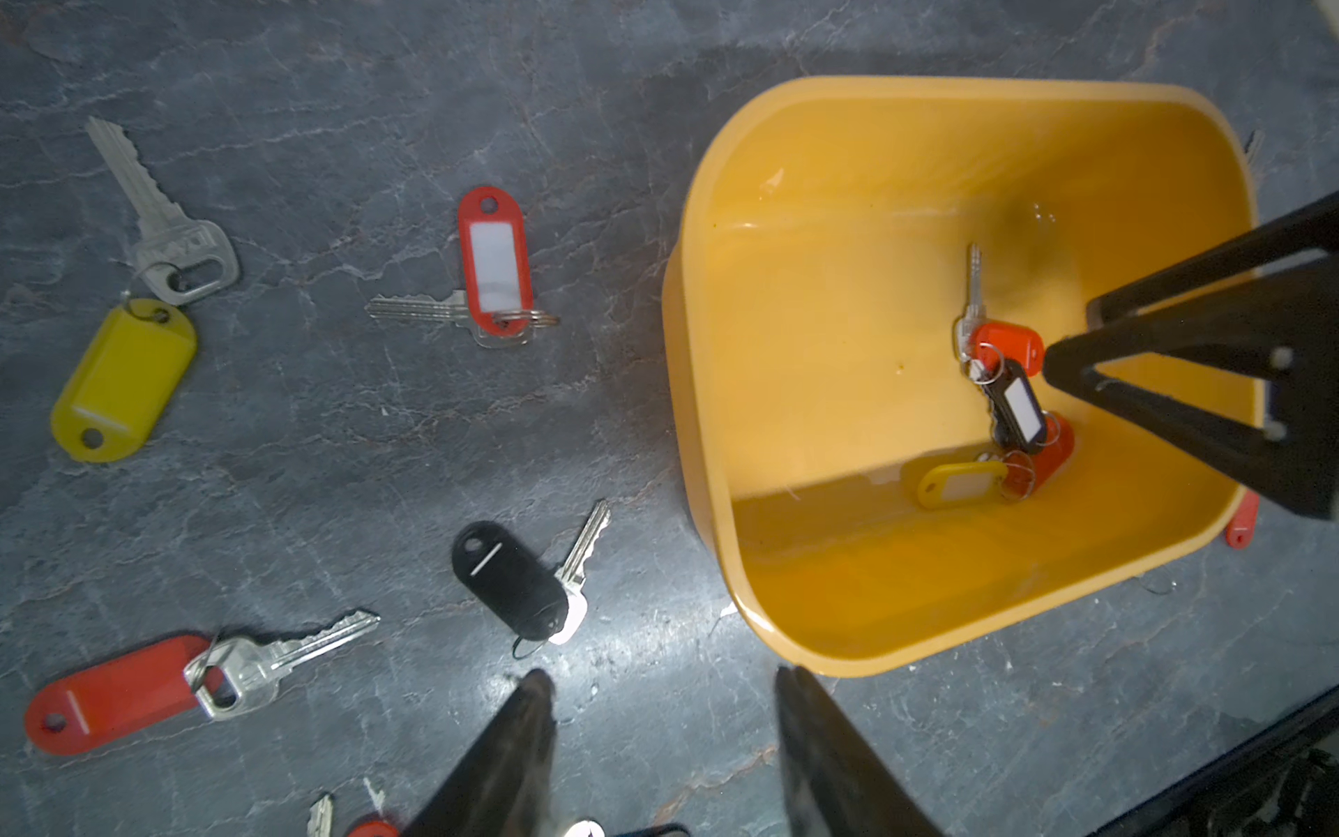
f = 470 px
In a horizontally flipped copy of this image, which side of the red-tagged key near (x=1015, y=341) would the red tag near (x=490, y=219) be on, left or right?
Answer:
Right.
Moving a pointer rightward across the image, is the yellow-tagged key near (x=141, y=350) reached after the red tag near (x=490, y=219)?
Answer:
No.
Would a person facing the camera see the black-tagged key near (x=495, y=565) to the left of the yellow-tagged key near (x=141, y=350)?
Answer:
Yes.
Is the claim 'the red-tagged key near (x=1015, y=341) is not on the right side of the photo' correct?
Answer:
No.
